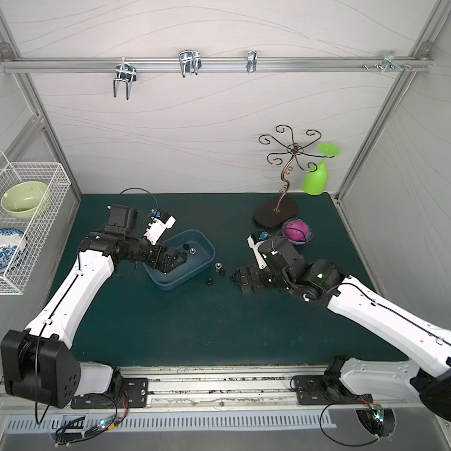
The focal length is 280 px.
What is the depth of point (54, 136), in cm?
101.1
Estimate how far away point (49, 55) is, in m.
0.81
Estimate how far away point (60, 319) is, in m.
0.44
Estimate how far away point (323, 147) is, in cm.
93.2
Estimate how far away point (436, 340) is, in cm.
42.2
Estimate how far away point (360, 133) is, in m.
1.03
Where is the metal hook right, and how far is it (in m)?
(388, 61), 0.780 m
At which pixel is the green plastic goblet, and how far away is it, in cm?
(314, 183), 97.3 cm
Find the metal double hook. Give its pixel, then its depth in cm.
(125, 71), 79.7 cm
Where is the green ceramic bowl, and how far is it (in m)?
(21, 200), 0.729 m
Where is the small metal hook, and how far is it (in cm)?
(251, 65), 79.2 cm
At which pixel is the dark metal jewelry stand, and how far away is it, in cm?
(271, 215), 115.9 cm
